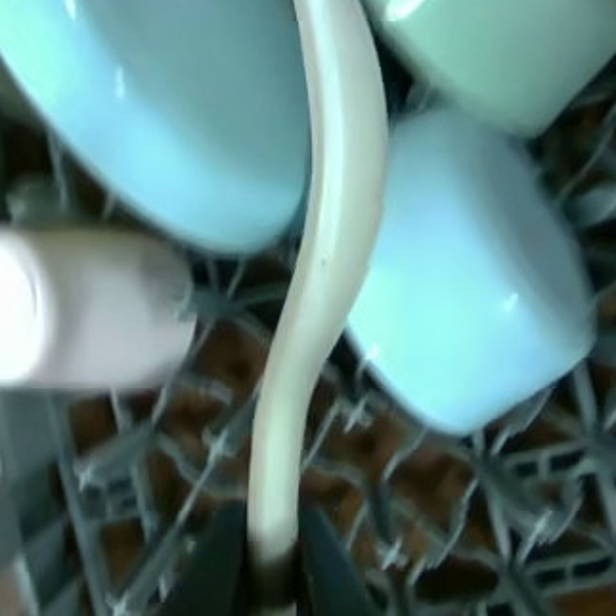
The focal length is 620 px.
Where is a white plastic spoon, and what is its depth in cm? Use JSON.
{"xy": [320, 287], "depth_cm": 8.0}
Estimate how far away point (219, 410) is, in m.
0.313
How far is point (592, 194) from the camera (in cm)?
24.4
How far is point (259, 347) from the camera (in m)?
0.311
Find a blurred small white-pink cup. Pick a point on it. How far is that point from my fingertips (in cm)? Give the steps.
Where the fingertips would meet: pixel (266, 530), depth ≈ 9.5 cm
Blurred small white-pink cup: pixel (62, 305), depth ≈ 21.9 cm
Ahead = object depth - fingertip depth = 21.9 - 9.5 = 12.4 cm
Right of the fingertips ≈ -7.2 cm
Down from the fingertips ≈ -3.4 cm
Distance = √(ahead² + right² + down²) = √(12.4² + (-7.2)² + (-3.4)²) = 14.7 cm
